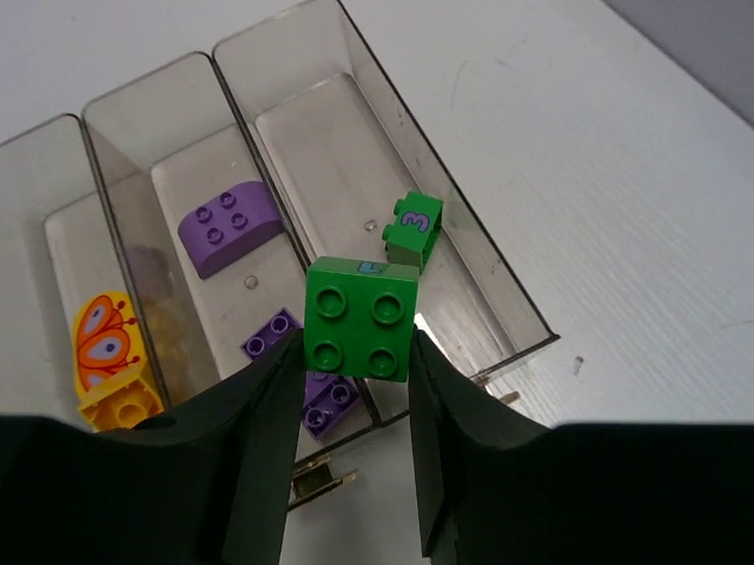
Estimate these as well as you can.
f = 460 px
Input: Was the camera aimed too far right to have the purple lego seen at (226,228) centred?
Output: yes
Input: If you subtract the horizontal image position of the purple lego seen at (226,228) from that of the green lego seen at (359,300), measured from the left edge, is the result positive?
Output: yes
